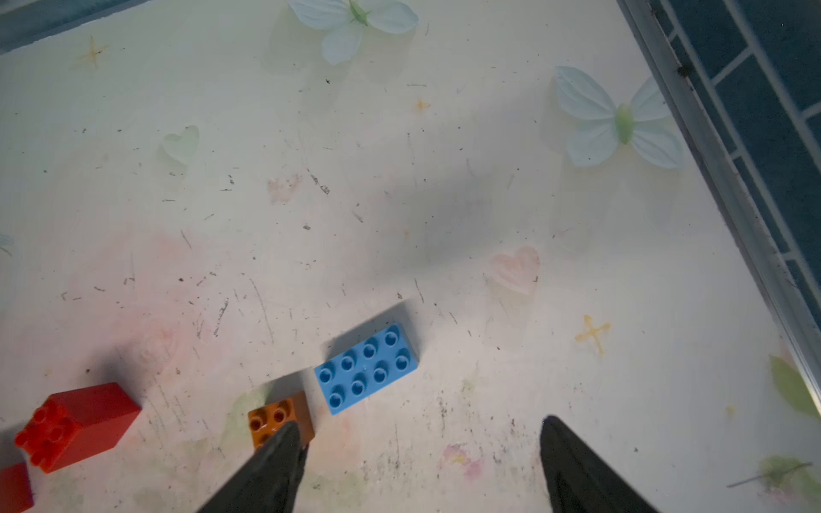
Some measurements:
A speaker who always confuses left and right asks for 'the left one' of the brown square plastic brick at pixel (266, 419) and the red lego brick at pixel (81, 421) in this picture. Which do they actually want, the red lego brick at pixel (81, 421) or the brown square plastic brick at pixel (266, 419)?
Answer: the brown square plastic brick
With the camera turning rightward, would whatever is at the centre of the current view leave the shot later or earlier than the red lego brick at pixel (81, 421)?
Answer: later
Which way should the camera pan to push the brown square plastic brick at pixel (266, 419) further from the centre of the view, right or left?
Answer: right
